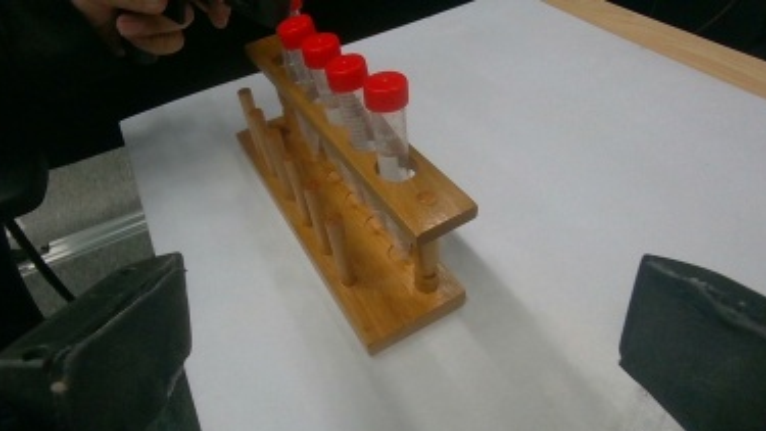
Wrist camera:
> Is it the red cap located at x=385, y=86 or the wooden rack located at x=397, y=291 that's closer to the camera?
red cap
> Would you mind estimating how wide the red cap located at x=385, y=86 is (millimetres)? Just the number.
19
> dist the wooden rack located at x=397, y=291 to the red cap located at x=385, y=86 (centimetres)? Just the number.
12.1
